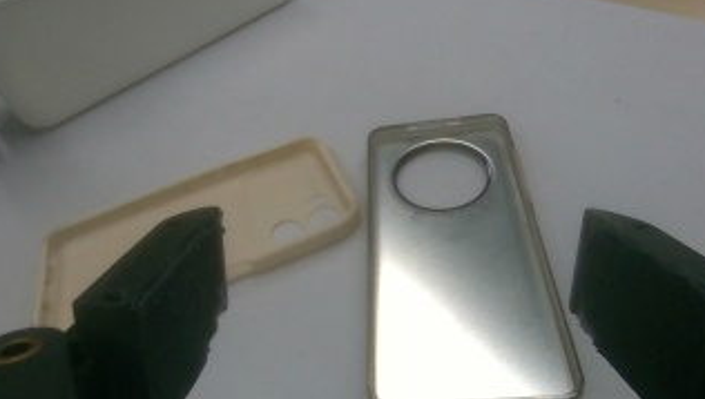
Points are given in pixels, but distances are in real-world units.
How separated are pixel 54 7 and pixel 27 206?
13.7cm

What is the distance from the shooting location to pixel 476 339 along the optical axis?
0.197m

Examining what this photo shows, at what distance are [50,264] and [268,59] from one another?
0.218m

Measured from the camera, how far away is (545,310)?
201mm

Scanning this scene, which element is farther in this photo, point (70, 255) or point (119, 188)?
point (119, 188)

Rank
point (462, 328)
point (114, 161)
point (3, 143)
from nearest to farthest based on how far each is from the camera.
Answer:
point (462, 328), point (114, 161), point (3, 143)

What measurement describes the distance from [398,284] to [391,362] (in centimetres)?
3.8

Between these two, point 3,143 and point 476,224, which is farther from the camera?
point 3,143

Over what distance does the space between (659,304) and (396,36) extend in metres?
0.341

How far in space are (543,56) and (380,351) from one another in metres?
0.240

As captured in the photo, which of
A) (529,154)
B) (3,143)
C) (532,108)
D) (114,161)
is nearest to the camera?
(529,154)

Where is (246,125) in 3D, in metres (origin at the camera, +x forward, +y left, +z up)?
(0.333, 0.073, 0.051)

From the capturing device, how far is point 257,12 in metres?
0.438

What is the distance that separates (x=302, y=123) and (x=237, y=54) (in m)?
0.124

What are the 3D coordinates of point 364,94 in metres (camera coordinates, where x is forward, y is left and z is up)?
(0.336, -0.009, 0.072)

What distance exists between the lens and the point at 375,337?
20.6cm

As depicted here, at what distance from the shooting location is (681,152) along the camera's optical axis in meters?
0.249

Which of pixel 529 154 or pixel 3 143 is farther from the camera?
pixel 3 143

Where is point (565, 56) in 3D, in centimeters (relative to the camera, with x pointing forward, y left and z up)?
(32.8, -14.5, 9.7)

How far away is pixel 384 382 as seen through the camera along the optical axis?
0.191m

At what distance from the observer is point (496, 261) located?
22.3 centimetres

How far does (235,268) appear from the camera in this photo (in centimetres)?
24.4

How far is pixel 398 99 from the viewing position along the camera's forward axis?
32.5cm
